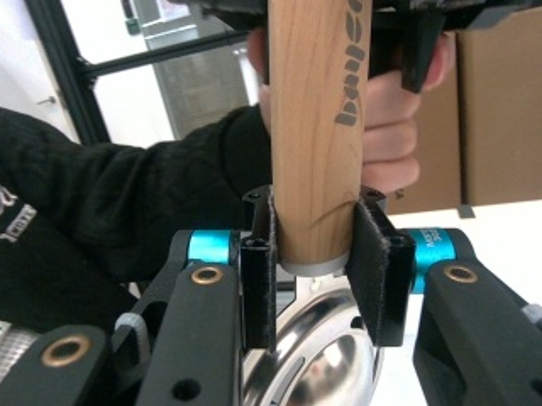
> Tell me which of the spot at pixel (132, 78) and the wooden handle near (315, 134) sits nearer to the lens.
wooden handle near (315, 134)
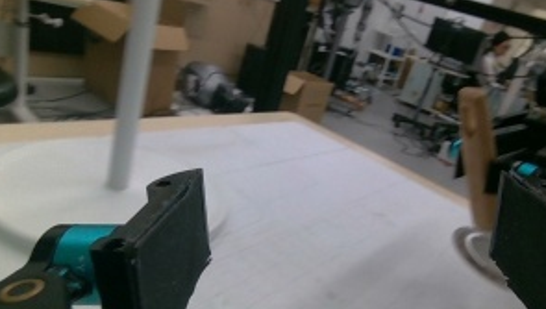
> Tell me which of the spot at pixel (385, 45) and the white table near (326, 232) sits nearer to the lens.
white table near (326, 232)
